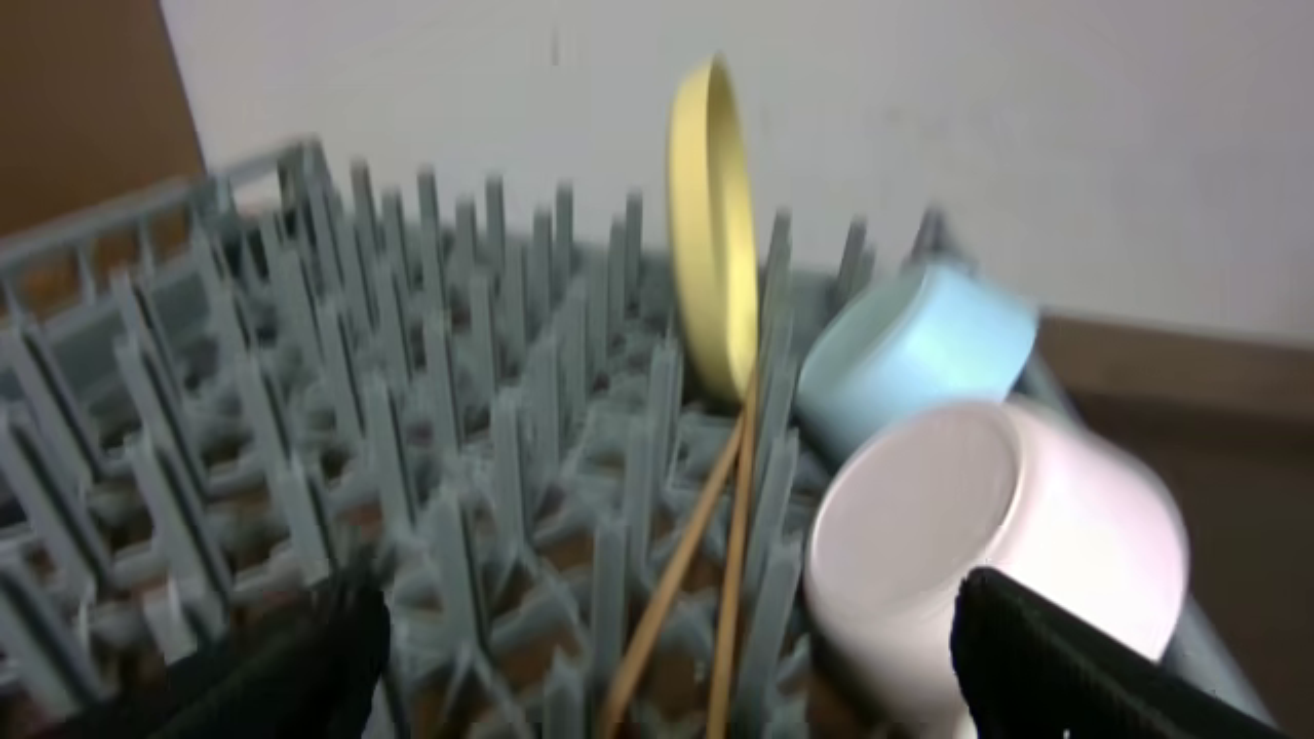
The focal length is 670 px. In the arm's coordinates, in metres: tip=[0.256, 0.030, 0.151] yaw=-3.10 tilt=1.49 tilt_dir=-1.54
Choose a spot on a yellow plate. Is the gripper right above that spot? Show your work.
Yellow plate: pixel (705, 296)
Going straight down, the gripper lands: below the image
Error right in the image ≈ 0.024 m
Error up in the image ≈ 0.212 m
Image right, in the arm's axes = (cos(yaw), sin(yaw)) = (cos(-3.10), sin(-3.10)) = (-0.999, -0.042)
Image up, in the arm's axes = (-sin(yaw), cos(yaw)) = (0.042, -0.999)
Move = error right · image right + error up · image up = 0.024 · (-0.999, -0.042) + 0.212 · (0.042, -0.999) = (-0.015, -0.213) m
Goal = tip + move = (0.256, 0.030) + (-0.015, -0.213) = (0.241, -0.183) m
Distance to move = √((-0.015)² + (-0.213)²) = 0.214 m
Lined up (within 0.02 m)? 0.214 ≥ 0.02, so no
